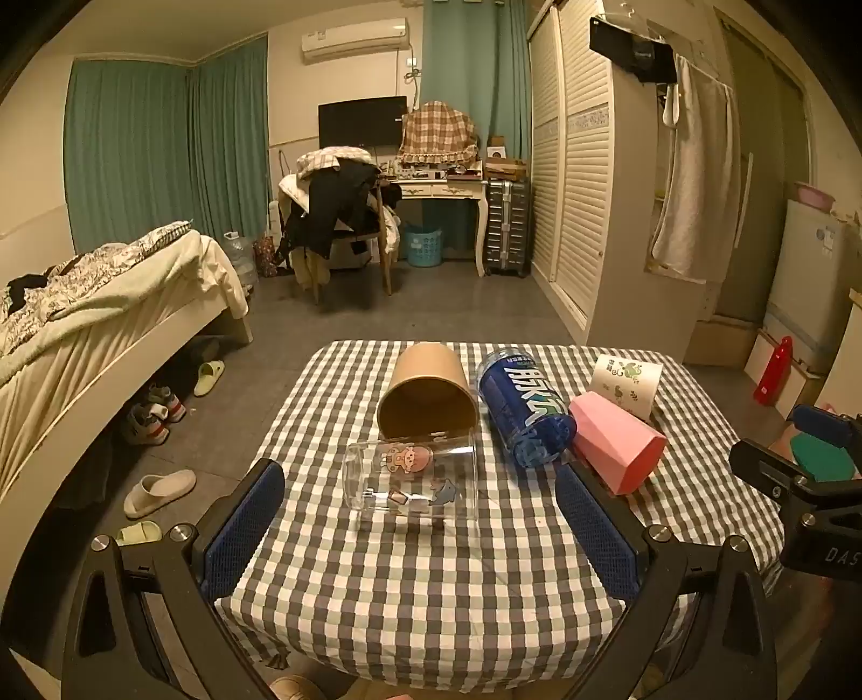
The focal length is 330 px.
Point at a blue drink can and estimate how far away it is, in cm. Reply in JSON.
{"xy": [534, 421], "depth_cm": 25.5}
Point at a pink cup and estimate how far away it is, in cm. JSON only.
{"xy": [618, 443], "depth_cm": 23.9}
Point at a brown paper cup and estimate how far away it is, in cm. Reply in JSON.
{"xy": [420, 409], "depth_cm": 32.3}
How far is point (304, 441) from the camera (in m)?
0.318
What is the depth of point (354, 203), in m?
1.426
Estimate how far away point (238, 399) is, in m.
1.198
